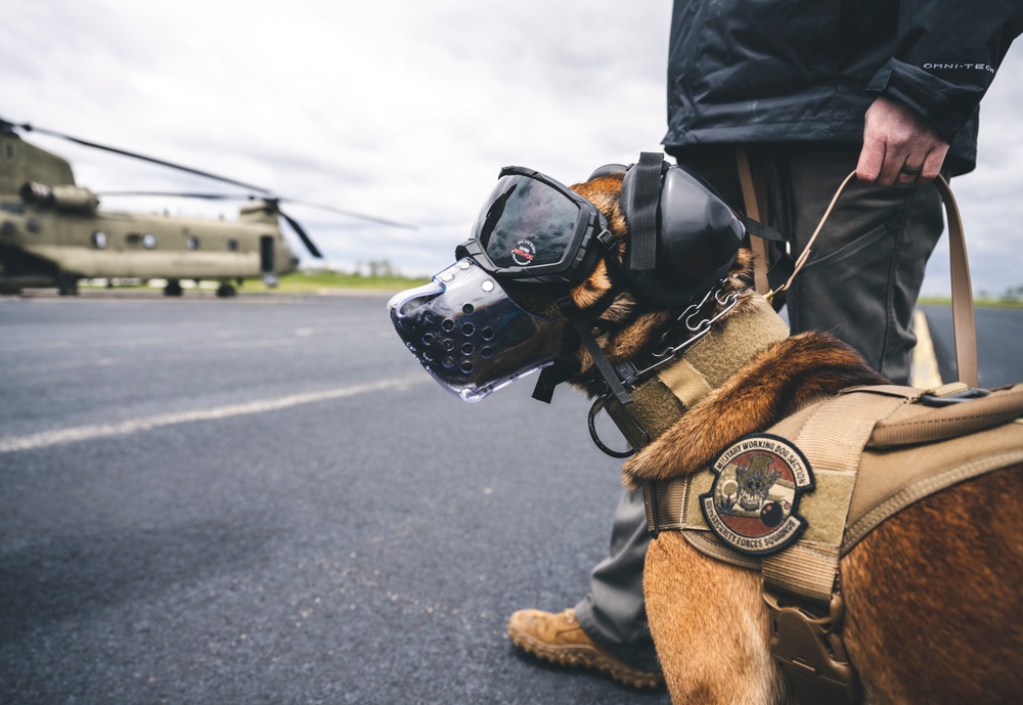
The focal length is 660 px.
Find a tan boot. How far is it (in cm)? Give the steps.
Location: (572, 646)
Edge pixels: (510, 619), (662, 685)
Size in pixels = sqrt((662 - 510)^2 + (685 - 619)^2) = 166 px
True size: about 25.6 cm
Depth = focal length * true size / size in pixels = 660 * 25.6 / 166 = 101.8 cm
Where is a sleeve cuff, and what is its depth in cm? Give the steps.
Location: (928, 95)
Edge pixels: (875, 74), (972, 115)
Size in pixels = sqrt((972 - 875)^2 + (115 - 74)^2) = 105 px
True size: about 11.5 cm
Depth = focal length * true size / size in pixels = 660 * 11.5 / 105 = 72.3 cm
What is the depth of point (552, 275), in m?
0.721
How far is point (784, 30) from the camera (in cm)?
83.0
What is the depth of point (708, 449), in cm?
69.0
